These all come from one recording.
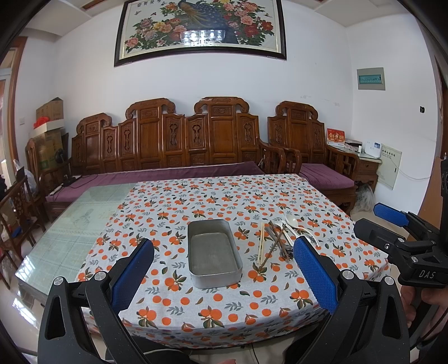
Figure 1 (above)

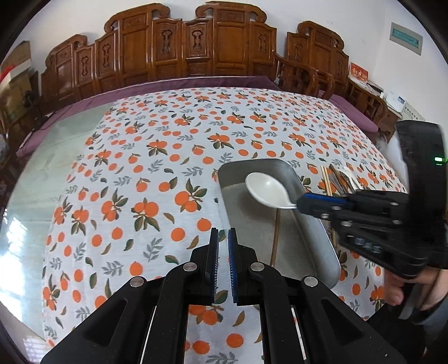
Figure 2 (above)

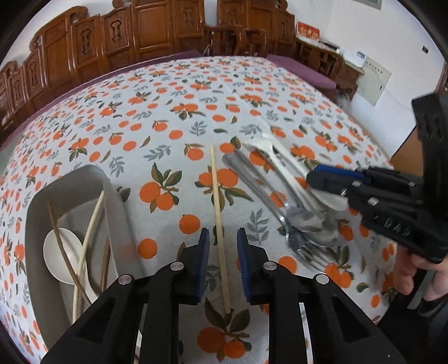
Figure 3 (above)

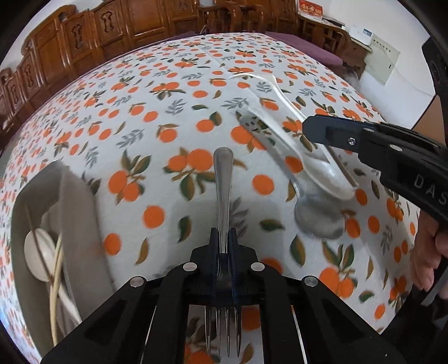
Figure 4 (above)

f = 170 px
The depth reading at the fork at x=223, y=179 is 6.0 inches.
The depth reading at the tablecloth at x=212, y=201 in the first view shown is 29.1 inches.
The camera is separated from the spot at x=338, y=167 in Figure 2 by 14.0 inches.
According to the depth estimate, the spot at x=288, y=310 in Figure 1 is 11.3 inches from the camera.
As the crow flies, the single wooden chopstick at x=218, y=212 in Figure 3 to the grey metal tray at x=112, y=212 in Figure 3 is 4.0 inches.
